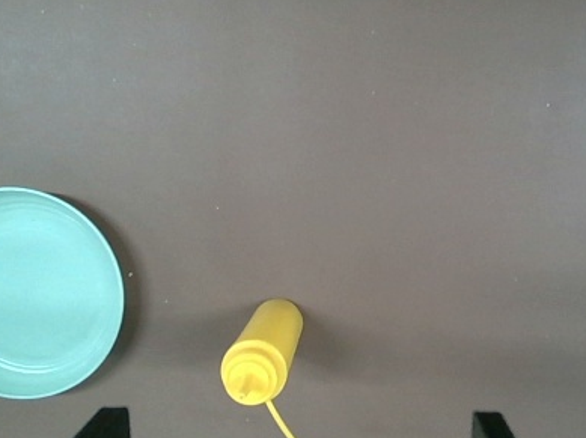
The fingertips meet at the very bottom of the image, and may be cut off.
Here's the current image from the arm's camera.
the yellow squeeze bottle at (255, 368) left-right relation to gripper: left
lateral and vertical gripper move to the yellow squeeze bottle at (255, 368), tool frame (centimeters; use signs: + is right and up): (-4.9, -7.6)
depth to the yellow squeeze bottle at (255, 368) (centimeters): 40.5
